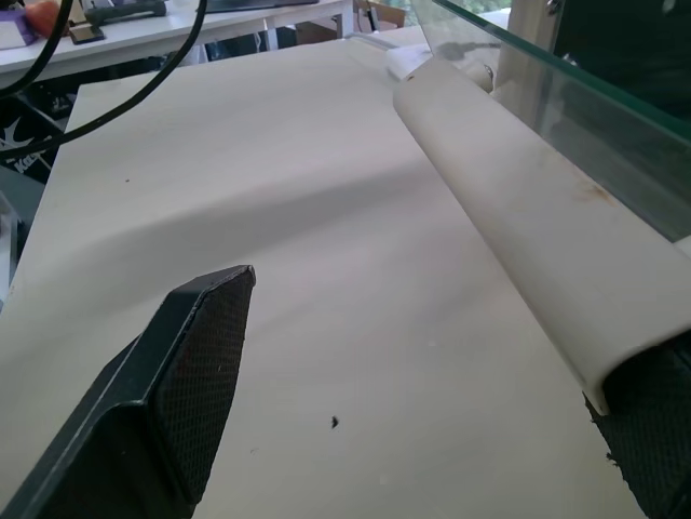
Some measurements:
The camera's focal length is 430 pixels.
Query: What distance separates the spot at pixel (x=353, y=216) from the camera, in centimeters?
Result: Approximately 33.7 centimeters.
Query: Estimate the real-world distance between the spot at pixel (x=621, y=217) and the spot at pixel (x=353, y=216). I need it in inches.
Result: approx 10.3 inches
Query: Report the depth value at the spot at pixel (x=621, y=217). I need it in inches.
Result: Maybe 3.1 inches.
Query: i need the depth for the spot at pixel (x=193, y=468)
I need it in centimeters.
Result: The spot at pixel (x=193, y=468) sits about 6.8 centimeters away.
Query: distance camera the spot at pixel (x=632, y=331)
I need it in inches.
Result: 2.6 inches or so.
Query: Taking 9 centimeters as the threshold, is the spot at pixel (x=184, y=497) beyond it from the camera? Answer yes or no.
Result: no
